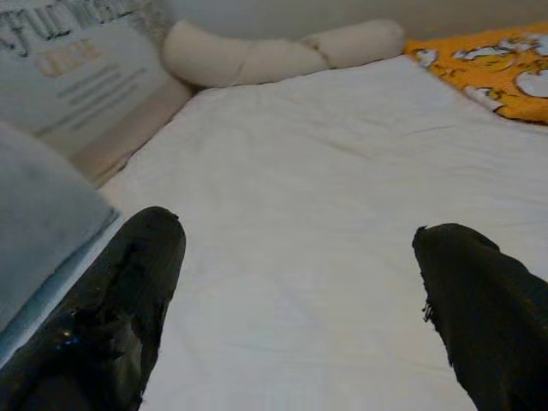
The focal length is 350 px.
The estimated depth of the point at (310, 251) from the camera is 40 centimetres.
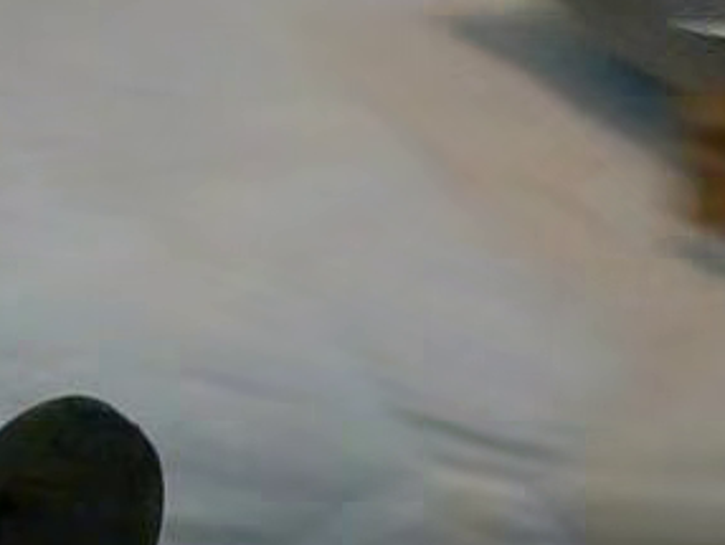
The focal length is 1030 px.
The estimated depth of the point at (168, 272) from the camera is 39 centimetres.
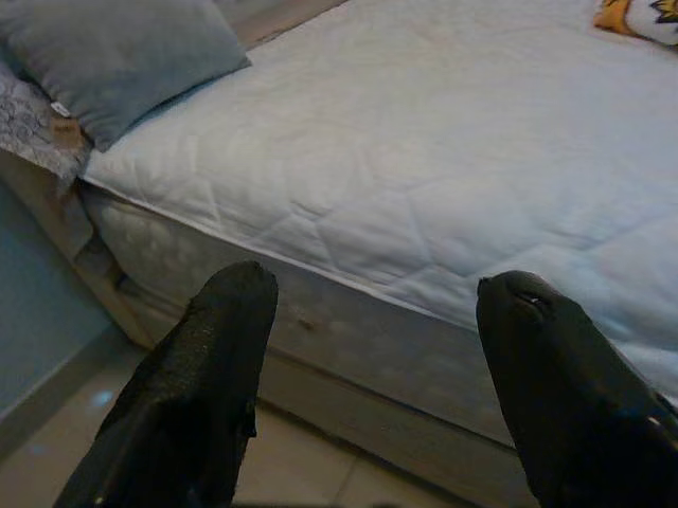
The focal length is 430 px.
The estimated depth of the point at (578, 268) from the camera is 39 centimetres.
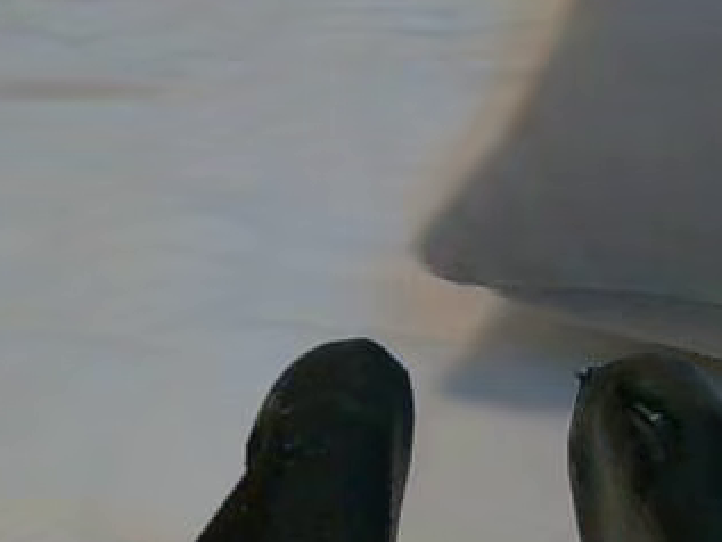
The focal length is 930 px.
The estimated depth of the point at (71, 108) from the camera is 54 centimetres.
